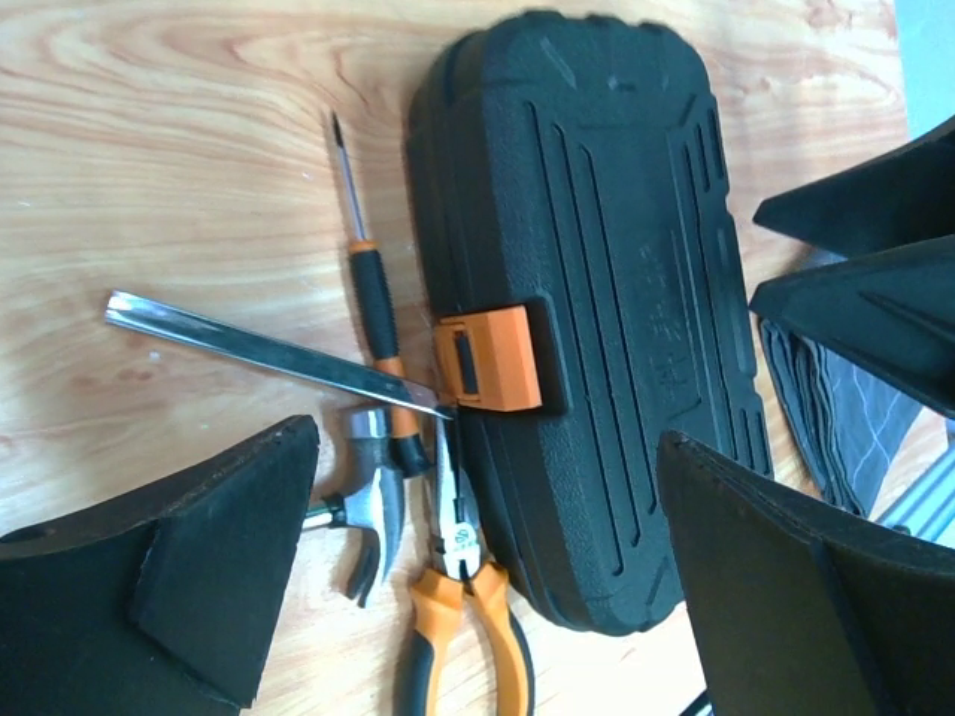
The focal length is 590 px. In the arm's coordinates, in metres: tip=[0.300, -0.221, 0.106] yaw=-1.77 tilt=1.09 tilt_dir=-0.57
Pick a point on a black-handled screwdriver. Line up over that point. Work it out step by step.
Black-handled screwdriver: pixel (369, 279)
Going straight down, the gripper lands at: (362, 427)
Offset right in the image ≈ 0.001 m
Offset up in the image ≈ 0.056 m
Image right, in the arm's axes = (cos(yaw), sin(yaw)) = (cos(-1.77), sin(-1.77)) = (-0.198, -0.980)
Image up, in the arm's axes = (-sin(yaw), cos(yaw)) = (0.980, -0.198)
Move = offset right * image right + offset up * image up = 0.001 * (-0.198, -0.980) + 0.056 * (0.980, -0.198) = (0.055, -0.012) m
Target = tip + move = (0.300, -0.221) + (0.055, -0.012) = (0.355, -0.233) m
Length of the move = sqrt(0.055^2 + (-0.012)^2) = 0.056 m
Lined up to begin with (within 0.02 m)? 0.056 >= 0.02, so no
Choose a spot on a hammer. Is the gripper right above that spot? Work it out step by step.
Hammer: pixel (373, 507)
Going straight down, the gripper lands at: (362, 427)
Offset right in the image ≈ 0.006 m
Offset up in the image ≈ -0.029 m
Image right, in the arm's axes = (cos(yaw), sin(yaw)) = (cos(-1.77), sin(-1.77)) = (-0.198, -0.980)
Image up, in the arm's axes = (-sin(yaw), cos(yaw)) = (0.980, -0.198)
Move = offset right * image right + offset up * image up = 0.006 * (-0.198, -0.980) + (-0.029) * (0.980, -0.198) = (-0.030, 0.000) m
Target = tip + move = (0.300, -0.221) + (-0.030, 0.000) = (0.270, -0.221) m
Length of the move = sqrt((-0.030)^2 + 0.000^2) = 0.030 m
Lined up (within 0.02 m)? 0.030 >= 0.02, so no
